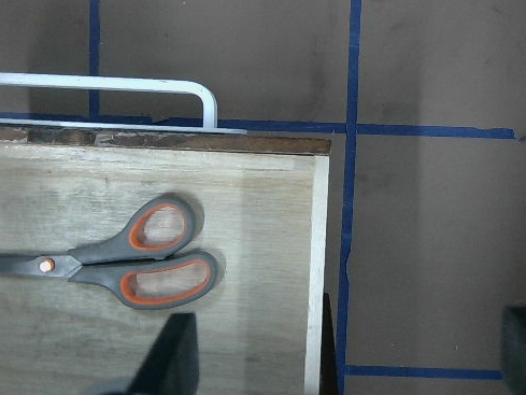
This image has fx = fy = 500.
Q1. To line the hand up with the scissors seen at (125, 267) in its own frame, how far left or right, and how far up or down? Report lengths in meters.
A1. It's 0.145 meters left and 0.054 meters down.

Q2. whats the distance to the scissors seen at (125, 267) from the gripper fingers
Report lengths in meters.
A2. 0.248 meters in a straight line.

